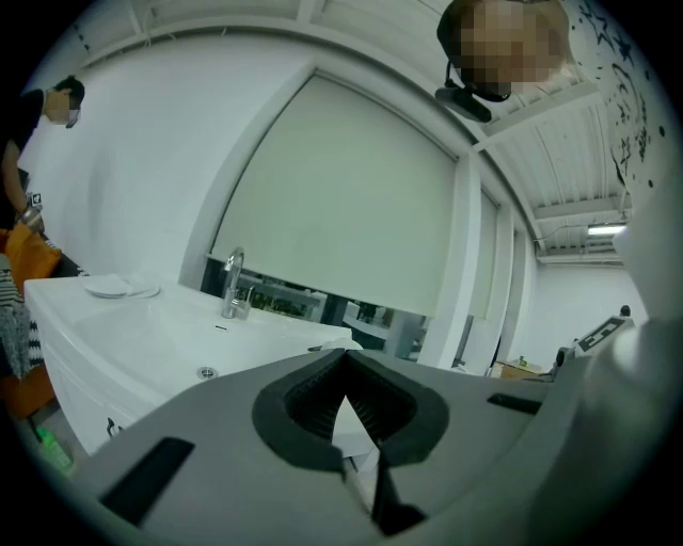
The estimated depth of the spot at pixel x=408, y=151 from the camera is 103.3 cm.
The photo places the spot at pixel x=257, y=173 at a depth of 73.1 cm.
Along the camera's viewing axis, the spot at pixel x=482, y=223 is 142.0 cm out.
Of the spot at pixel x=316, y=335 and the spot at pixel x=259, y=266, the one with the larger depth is the spot at pixel x=259, y=266.
